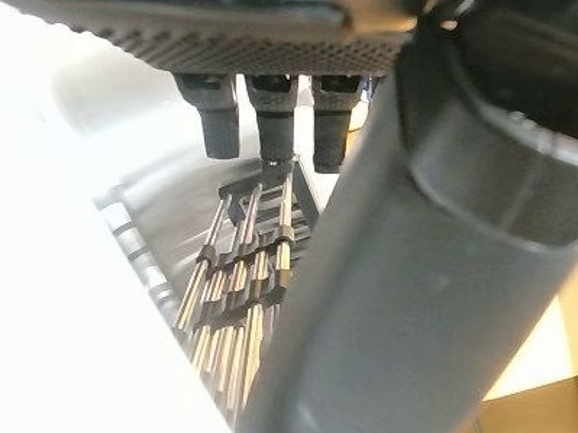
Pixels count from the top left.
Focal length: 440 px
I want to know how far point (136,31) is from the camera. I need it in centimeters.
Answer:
6.8
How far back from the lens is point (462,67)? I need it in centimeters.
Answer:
5.6
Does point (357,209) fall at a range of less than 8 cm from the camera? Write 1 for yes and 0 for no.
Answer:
1
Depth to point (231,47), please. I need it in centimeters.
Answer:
7.4
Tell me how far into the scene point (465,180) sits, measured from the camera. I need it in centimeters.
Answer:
5.4
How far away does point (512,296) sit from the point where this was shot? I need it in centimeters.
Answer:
6.1
